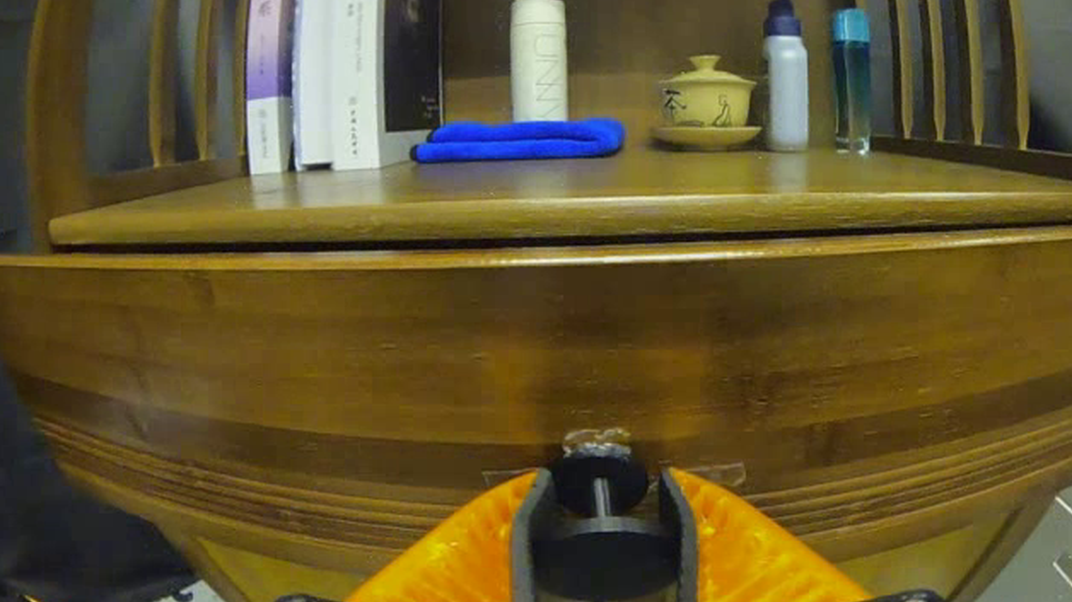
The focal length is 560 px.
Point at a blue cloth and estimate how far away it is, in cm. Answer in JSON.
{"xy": [533, 138], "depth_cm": 36.3}
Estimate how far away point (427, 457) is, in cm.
16.3
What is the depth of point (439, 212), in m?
0.166
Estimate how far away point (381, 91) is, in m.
0.335
